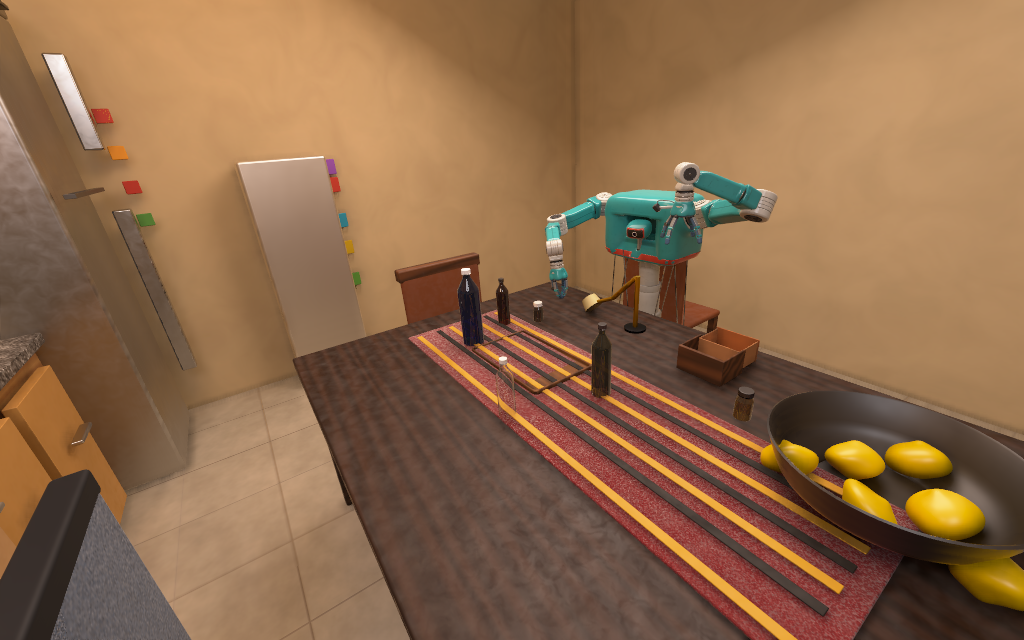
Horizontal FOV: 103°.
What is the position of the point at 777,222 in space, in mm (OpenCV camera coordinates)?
(1786, -656, 2763)

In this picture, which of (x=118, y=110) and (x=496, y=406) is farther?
(x=118, y=110)

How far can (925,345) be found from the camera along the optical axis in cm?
231.6

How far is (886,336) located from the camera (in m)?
2.450

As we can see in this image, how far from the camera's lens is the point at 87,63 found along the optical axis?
2.128 meters

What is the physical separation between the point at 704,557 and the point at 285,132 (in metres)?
3.147

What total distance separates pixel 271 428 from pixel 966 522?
2.988m

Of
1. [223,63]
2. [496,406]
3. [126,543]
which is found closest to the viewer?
[126,543]

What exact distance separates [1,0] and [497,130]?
9.147 feet

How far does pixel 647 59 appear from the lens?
10.492 feet

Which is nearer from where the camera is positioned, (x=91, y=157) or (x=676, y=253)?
(x=676, y=253)

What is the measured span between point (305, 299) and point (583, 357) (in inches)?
84.30

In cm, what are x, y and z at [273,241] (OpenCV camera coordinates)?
(-151.0, -49.7, 260.2)

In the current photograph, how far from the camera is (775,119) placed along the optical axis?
2607 mm

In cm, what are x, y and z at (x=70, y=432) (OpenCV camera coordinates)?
(-183.7, 46.8, 171.0)

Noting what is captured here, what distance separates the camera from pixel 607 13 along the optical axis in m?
3.371

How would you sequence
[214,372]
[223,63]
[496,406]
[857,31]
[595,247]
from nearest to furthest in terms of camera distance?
[496,406], [857,31], [223,63], [214,372], [595,247]

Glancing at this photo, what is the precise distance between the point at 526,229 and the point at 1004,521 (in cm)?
358.1

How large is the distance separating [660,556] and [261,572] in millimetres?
1692

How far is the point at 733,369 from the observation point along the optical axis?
1.322m

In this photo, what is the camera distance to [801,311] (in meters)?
2.795

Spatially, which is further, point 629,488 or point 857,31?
point 857,31

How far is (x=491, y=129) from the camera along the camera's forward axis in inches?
138.19
